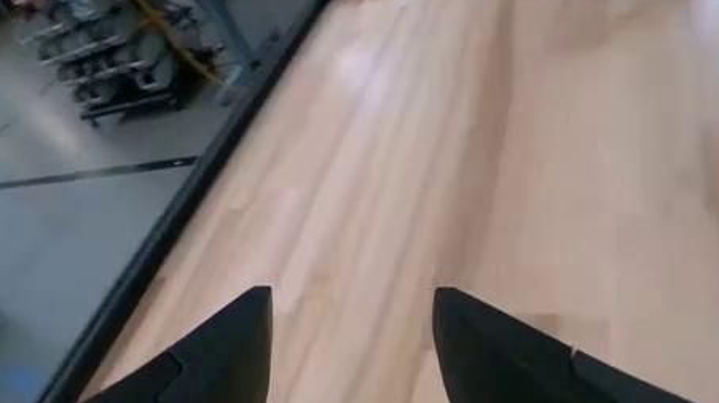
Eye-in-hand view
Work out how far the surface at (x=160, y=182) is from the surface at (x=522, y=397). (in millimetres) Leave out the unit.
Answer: 3009
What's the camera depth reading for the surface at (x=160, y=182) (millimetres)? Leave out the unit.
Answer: 2845
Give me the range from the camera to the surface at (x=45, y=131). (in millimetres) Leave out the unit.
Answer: 4421
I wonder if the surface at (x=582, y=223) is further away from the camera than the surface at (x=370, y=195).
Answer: no
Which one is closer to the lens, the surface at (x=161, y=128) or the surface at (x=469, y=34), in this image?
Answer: surface at (x=469, y=34)
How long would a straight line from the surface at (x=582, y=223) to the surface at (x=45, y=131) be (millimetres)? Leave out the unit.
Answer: 5108
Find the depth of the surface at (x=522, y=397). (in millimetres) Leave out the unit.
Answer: 71
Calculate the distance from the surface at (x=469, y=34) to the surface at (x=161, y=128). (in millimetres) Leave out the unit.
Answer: 3221
